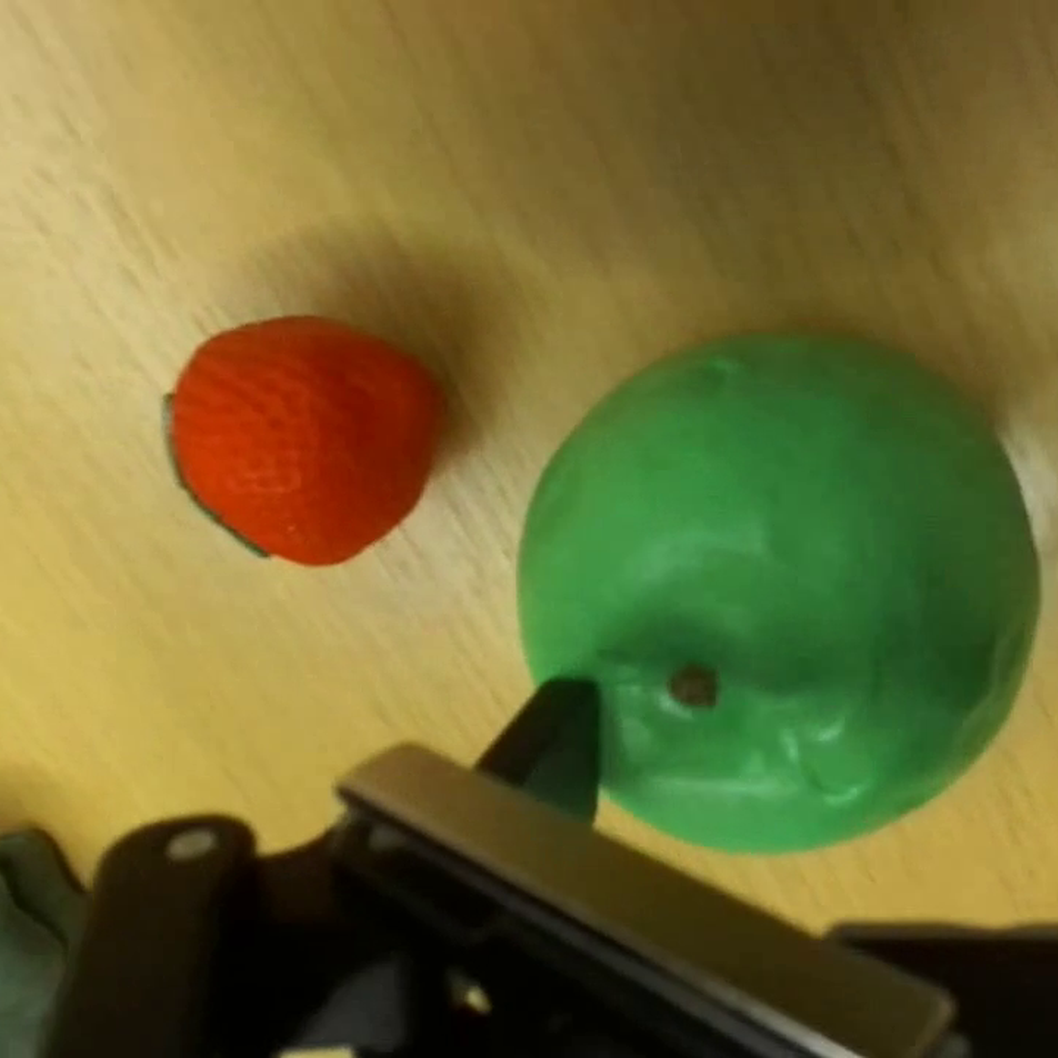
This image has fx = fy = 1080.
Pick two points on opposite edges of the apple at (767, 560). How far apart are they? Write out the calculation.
Real size ≈ 7.3 cm
Edges: (648, 370), (920, 804)
Size in the image = √((920 − 648)² + (804 − 370)²) = 512 px
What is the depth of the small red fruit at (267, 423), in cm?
18.3
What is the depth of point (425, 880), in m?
0.11
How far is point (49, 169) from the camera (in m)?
0.21
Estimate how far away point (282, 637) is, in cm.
24.4
